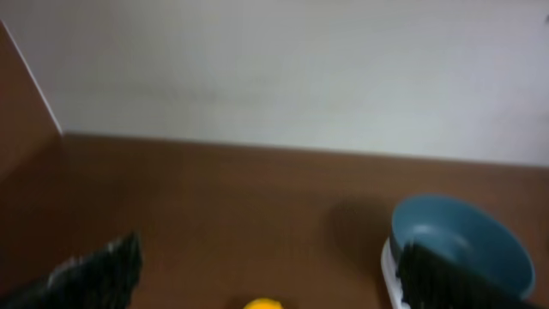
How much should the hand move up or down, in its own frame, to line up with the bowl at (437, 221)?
21.9 centimeters down
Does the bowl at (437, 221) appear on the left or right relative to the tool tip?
right
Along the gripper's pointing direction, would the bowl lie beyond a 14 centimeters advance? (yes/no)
yes
